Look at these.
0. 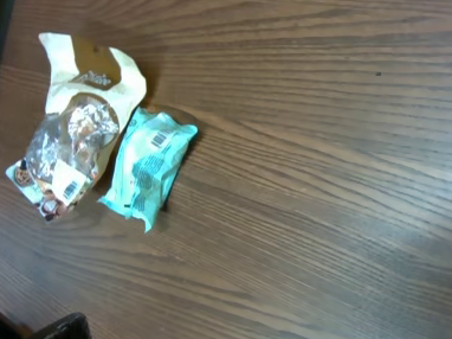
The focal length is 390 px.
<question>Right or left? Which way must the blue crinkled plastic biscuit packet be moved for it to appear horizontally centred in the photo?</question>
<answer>Right.</answer>
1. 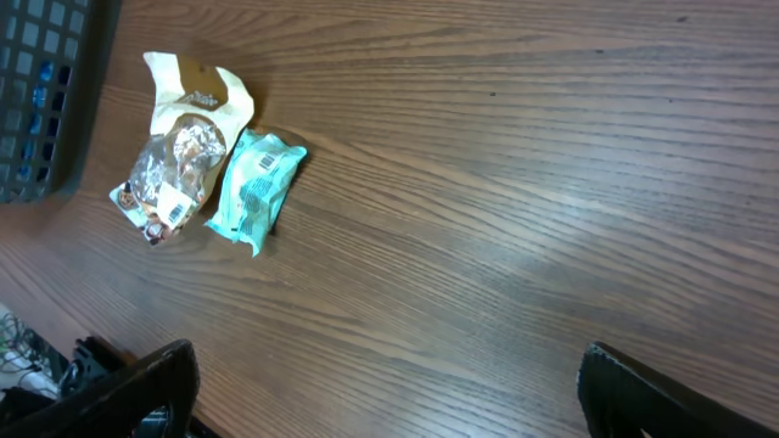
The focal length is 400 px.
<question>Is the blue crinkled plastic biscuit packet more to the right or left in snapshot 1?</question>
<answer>Left.</answer>
